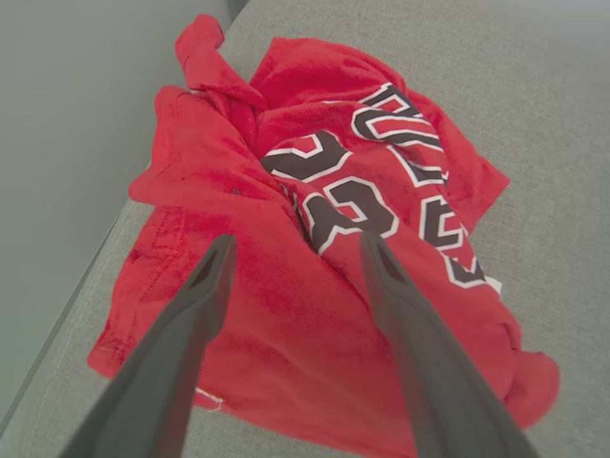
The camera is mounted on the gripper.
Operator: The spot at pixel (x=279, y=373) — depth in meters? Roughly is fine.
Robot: 0.16 meters.
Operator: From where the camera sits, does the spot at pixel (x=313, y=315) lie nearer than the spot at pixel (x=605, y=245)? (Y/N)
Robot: Y.
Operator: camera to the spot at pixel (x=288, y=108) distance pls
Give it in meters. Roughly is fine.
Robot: 0.20 meters.
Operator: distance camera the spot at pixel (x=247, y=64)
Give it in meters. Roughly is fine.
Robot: 0.26 meters.
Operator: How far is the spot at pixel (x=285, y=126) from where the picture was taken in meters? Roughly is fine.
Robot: 0.20 meters.
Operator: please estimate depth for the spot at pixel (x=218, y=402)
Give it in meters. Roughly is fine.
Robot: 0.18 meters.
